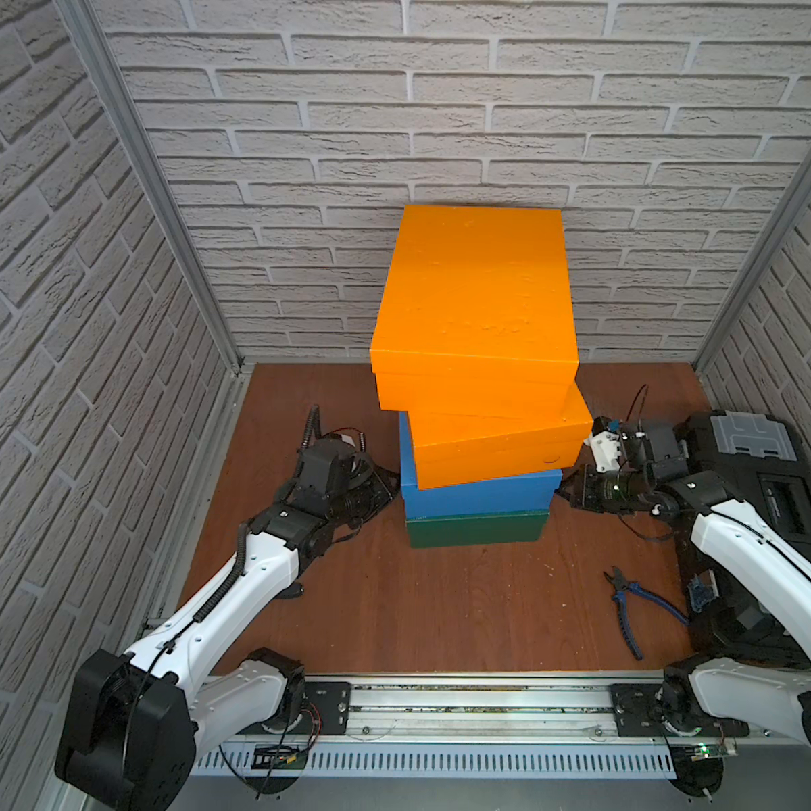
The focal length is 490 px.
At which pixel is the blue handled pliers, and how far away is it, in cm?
(622, 585), 87.2 cm
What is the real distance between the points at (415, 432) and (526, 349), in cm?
18.5
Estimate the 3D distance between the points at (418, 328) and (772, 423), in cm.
69.9
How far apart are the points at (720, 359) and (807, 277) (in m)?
0.314
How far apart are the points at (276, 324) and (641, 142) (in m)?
0.863
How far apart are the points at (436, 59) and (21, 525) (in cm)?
89.1
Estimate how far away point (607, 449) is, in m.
0.756
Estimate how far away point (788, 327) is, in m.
0.966
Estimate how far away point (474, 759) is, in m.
0.720
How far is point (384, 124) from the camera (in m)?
0.840
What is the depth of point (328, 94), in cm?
80.5
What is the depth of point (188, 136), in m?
0.858
